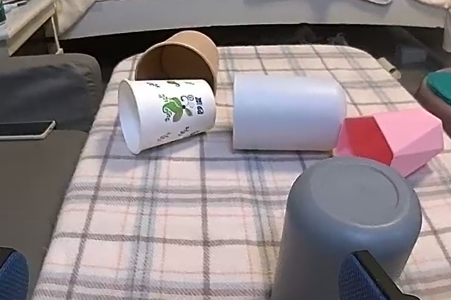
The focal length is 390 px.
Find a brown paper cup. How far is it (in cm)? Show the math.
Location: (176, 58)
Edges: (145, 51), (219, 64)
Size in pixels = √((219 − 145)² + (64 − 51)²) = 75 px
Actual size ≈ 7.9 cm
Distance = focal length × actual size ÷ size in pixels = 390 × 7.9 ÷ 75 = 41.1 cm
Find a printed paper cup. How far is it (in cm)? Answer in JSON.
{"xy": [169, 112], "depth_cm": 35.4}
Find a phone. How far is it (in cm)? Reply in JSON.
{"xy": [18, 128], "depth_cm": 82.0}
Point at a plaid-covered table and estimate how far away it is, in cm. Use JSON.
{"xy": [173, 280], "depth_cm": 25.5}
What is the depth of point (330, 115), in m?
0.326
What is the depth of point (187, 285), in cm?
25.0
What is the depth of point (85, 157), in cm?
38.3
